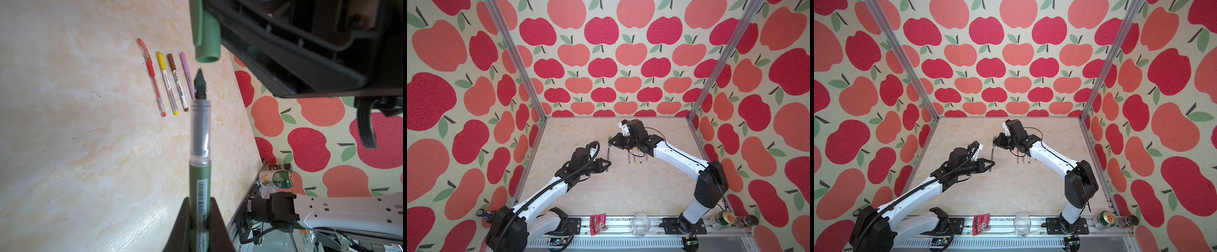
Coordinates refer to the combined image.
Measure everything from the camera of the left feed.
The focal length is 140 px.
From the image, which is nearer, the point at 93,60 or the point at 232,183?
the point at 93,60

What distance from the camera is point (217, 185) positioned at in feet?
1.243

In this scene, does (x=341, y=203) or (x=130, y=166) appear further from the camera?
(x=341, y=203)

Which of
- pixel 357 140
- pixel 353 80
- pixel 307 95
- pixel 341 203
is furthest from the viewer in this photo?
pixel 357 140

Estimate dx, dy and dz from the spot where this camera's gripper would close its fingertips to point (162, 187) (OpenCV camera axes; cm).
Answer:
(-6.6, 6.0, 16.7)

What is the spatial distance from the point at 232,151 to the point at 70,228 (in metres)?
0.410

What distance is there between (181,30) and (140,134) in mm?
333

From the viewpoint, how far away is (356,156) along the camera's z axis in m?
0.525

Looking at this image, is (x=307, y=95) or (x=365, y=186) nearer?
(x=307, y=95)

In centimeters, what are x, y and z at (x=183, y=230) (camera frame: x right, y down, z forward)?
(-0.7, 4.7, 6.6)

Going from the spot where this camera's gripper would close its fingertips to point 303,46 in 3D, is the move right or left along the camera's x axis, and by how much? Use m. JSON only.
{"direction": "right", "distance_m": 0.049}

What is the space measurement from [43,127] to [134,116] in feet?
0.364

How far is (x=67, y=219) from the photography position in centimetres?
16.4

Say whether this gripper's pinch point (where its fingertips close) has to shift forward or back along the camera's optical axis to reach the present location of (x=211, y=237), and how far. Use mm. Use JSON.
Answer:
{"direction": "back", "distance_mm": 31}

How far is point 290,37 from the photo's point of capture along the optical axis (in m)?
0.064

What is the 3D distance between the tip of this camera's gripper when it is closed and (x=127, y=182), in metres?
0.171

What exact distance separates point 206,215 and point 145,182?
0.647ft

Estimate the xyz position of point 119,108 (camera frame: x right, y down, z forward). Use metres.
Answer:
(-0.133, -0.024, 0.237)

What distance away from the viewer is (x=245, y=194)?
0.482m

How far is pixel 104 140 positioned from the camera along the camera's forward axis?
0.210 metres

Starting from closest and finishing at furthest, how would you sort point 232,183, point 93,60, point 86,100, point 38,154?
point 38,154
point 86,100
point 93,60
point 232,183

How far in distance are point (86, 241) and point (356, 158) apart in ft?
2.644

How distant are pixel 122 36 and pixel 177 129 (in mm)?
204

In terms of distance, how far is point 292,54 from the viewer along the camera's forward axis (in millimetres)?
64

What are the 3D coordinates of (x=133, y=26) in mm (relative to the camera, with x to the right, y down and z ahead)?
(-137, -192, 299)

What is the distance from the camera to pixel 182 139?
32.7 centimetres

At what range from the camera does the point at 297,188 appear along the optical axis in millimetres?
656
